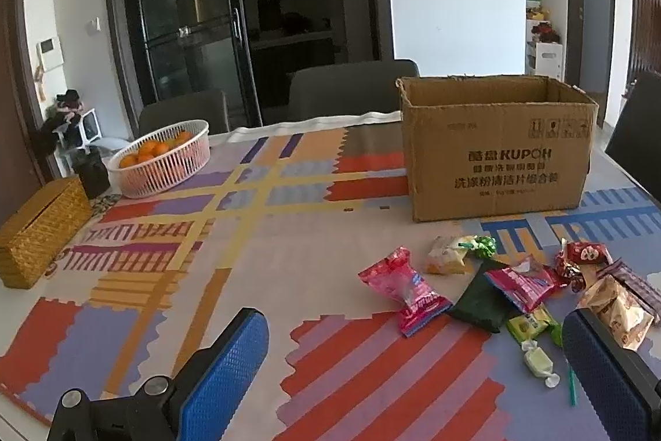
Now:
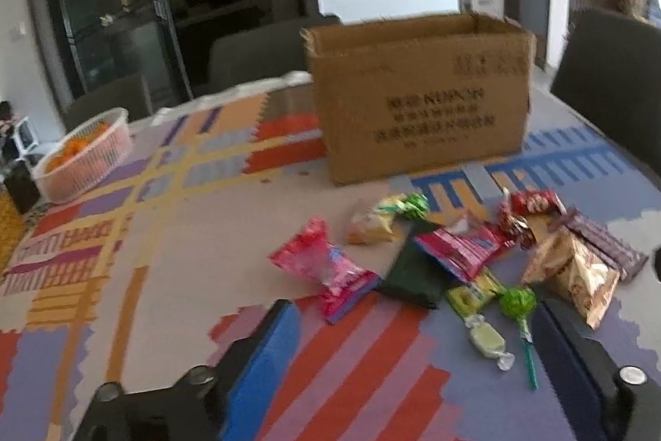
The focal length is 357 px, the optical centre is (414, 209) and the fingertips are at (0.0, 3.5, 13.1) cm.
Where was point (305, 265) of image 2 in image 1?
[389, 285]
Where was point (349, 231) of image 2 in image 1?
[428, 262]
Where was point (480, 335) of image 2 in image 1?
[533, 357]
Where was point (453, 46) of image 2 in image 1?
[528, 110]
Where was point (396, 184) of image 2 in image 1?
[468, 226]
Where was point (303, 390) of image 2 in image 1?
[375, 390]
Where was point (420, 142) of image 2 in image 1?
[493, 192]
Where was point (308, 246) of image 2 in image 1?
[393, 270]
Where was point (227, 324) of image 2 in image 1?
[309, 327]
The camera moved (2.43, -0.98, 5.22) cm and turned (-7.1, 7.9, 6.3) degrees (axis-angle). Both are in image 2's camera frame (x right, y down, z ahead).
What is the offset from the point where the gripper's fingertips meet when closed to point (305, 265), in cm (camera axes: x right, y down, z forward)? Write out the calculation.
In image 1: (389, 285)
Lens distortion: too large to triangulate
Depth ≈ 26.3 cm
Right of the camera ≈ -8.4 cm
Down from the camera ≈ 4.3 cm
From the fingertips = (right, down, depth) - fingertips = (-8.4, 4.3, 26.3) - (0.0, 3.5, 13.1) = (-8.4, 0.8, 13.2) cm
Would the fingertips close on that exact spot? no
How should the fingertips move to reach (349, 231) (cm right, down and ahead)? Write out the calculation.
In image 1: (428, 262)
Lens distortion: small
Without the rotation = (428, 262) rotated by (7.1, -7.9, -6.3) degrees = (382, 218)
Shift in x = 382 - 349 = 33 px
Pixels from centre = 382 - 414 = -32 px
Depth = (focal length · move right - pixels from centre · move ahead) / shift = (357 · 2.43 - (-32) · 5.22) / 33 = (867.51 - (-167.04)) / 33 = 1034.55 / 33 = 31.3 cm
Right of the camera = (x - centre x) · depth / focal length = (349 - 414) · 31.3 / 357 = -5.7 cm
Down from the camera = (y - centre y) · depth / focal length = (231 - 209) · 31.3 / 357 = 1.9 cm
From the fingertips = (right, down, depth) - fingertips = (-5.7, 1.9, 31.3) - (0.0, 3.5, 13.1) = (-5.7, -1.6, 18.2) cm
Would the fingertips close on that exact spot? no
